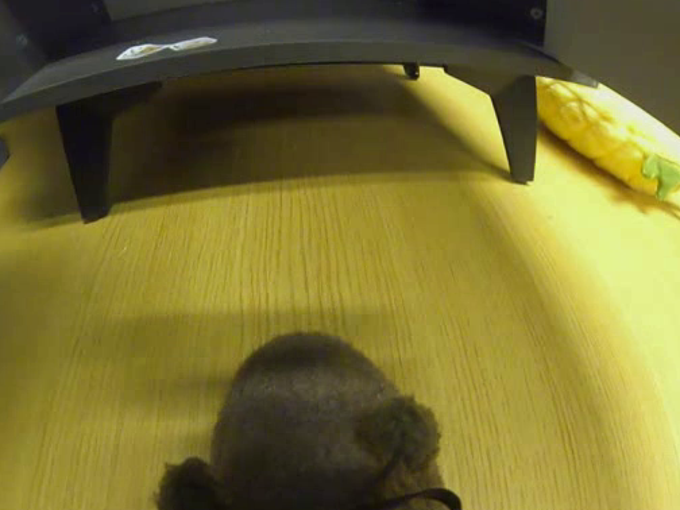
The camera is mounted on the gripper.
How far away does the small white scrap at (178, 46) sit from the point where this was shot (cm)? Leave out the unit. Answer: 23.4
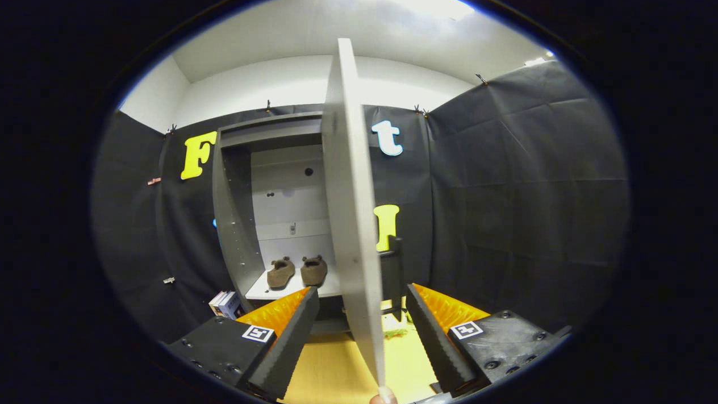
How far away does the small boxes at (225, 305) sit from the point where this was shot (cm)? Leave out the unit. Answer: 47.3
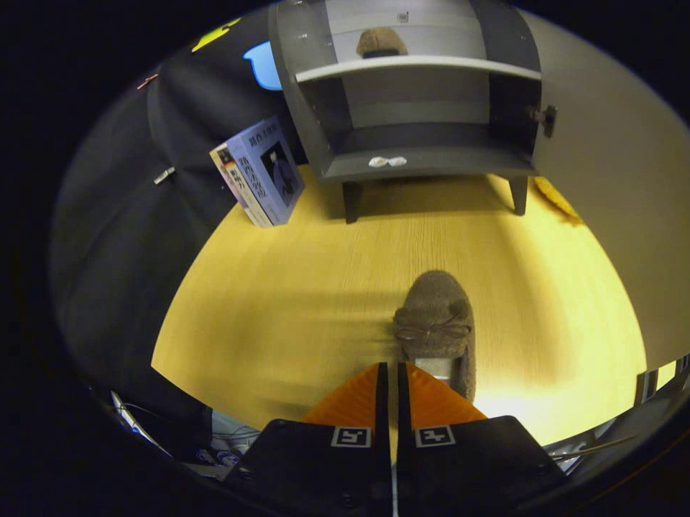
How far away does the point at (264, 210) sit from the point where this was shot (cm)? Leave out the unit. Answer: 49.2
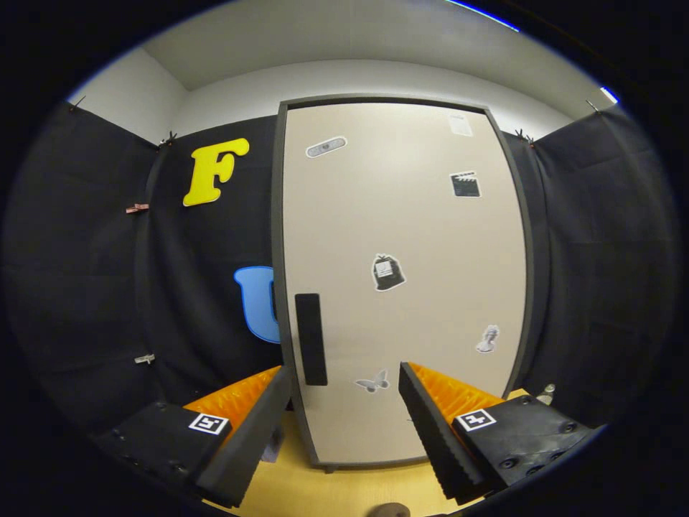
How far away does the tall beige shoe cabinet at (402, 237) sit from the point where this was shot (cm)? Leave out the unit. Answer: 31.8
